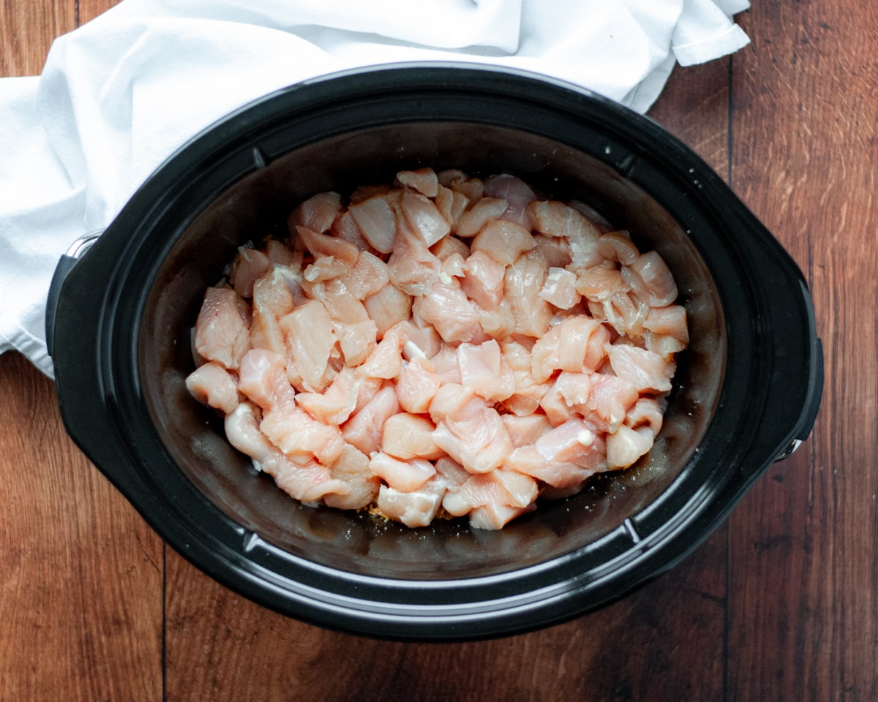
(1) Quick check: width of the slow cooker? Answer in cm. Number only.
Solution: 39.5
